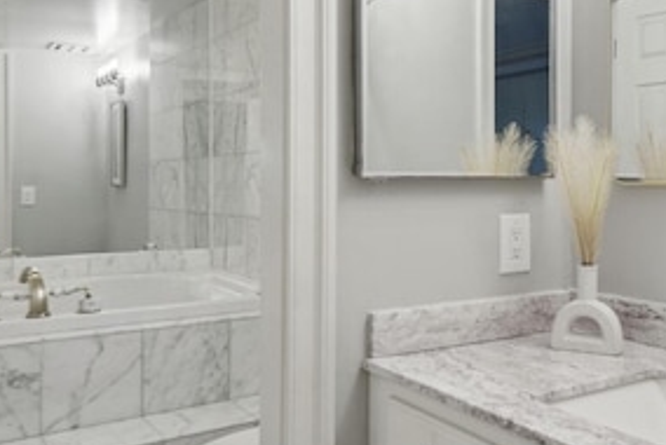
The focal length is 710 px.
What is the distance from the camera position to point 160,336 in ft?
10.0

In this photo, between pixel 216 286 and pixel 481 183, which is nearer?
pixel 481 183

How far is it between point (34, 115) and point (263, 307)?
3.00m

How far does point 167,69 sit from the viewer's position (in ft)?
13.6

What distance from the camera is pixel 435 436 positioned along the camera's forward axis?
4.10ft

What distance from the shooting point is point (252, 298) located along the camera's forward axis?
334cm

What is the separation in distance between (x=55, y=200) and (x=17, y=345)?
1.38m

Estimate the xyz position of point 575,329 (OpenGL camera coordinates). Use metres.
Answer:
(0.54, -0.24, -1.53)

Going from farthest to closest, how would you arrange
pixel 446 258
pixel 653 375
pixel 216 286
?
1. pixel 216 286
2. pixel 446 258
3. pixel 653 375

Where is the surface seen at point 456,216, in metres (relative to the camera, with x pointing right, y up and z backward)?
(0.28, 0.01, -1.56)

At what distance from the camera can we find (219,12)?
3981 mm

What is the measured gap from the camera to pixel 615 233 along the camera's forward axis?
64.3 inches

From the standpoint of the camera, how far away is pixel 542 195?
167cm

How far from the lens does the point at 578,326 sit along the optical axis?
5.01 feet

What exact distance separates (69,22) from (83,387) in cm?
210

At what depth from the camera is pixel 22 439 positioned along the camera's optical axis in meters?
2.83

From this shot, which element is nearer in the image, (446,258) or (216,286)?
(446,258)

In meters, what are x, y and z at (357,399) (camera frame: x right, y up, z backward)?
(0.06, -0.36, -1.47)

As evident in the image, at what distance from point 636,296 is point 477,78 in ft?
2.07

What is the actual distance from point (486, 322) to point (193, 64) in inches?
115

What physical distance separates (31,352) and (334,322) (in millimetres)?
1818

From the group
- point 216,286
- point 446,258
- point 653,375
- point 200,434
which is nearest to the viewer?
point 653,375

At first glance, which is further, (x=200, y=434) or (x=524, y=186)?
(x=200, y=434)
